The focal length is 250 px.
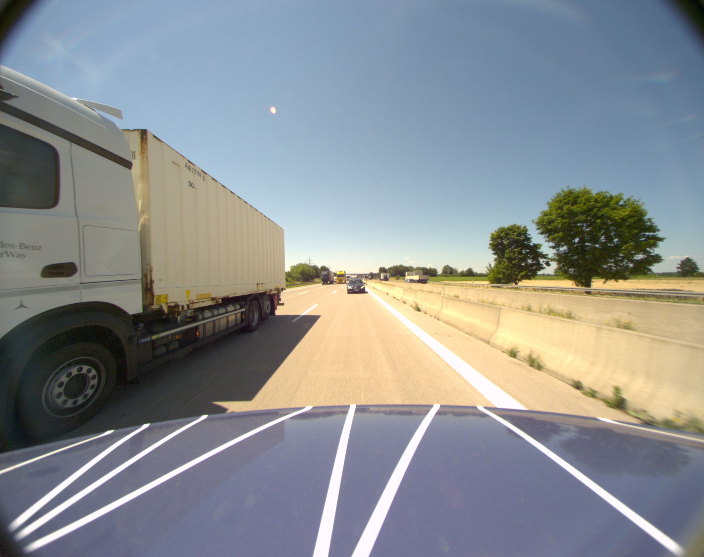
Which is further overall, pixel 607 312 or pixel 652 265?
pixel 652 265

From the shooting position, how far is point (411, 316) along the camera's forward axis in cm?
1016

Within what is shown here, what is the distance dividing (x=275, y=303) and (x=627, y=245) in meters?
31.6

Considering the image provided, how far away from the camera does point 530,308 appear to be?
7.35 m

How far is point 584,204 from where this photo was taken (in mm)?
25045

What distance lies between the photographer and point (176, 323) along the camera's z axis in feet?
14.6

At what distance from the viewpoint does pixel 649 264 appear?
23.7 meters

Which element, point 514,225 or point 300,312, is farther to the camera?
point 514,225

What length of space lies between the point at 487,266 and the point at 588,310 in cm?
4487

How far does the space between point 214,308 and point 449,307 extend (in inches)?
263

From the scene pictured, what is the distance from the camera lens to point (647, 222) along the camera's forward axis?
2487cm

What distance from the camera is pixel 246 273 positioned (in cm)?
706

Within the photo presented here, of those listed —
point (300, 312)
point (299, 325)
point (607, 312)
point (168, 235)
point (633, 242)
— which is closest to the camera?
point (168, 235)

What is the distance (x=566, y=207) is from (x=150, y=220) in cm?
3470

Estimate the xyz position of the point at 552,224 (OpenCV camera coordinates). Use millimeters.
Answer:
(22171, -6270, 27583)

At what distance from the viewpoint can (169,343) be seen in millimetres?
4077

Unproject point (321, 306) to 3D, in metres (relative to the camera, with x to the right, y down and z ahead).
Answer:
(-1.90, 1.51, 14.83)

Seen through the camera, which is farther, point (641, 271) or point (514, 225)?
point (514, 225)

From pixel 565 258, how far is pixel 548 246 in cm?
276

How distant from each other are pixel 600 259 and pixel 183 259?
3518 cm

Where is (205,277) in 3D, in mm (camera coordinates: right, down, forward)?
(-3036, -74, 5079)

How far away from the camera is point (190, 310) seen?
456 cm

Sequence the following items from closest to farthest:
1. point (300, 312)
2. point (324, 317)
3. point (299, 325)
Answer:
point (299, 325)
point (324, 317)
point (300, 312)
